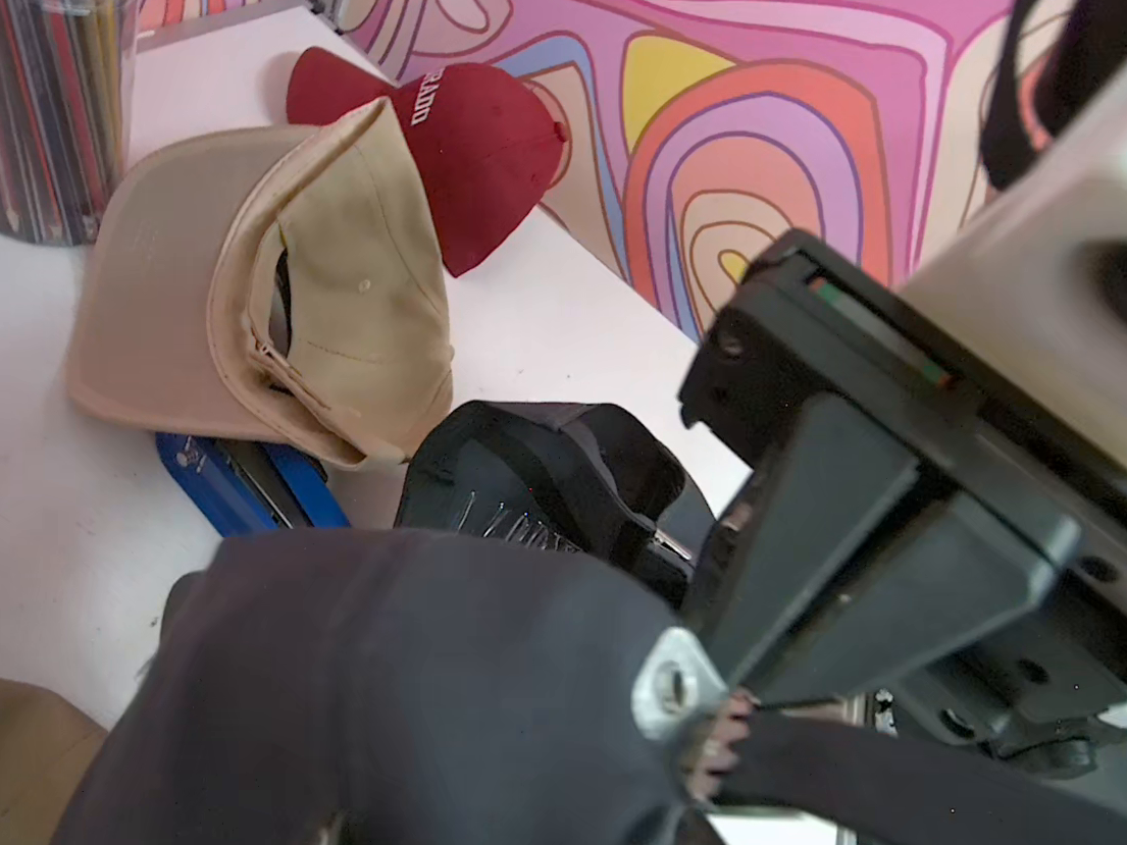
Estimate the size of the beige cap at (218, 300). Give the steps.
Real size ≈ 21.5 cm
Opposite edges: (77, 318), (443, 274)
Size in pixels = √((443 - 77)² + (318 - 274)²) = 369 px
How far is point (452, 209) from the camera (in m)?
0.530
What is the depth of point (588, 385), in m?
0.563
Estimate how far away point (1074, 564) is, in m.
0.118
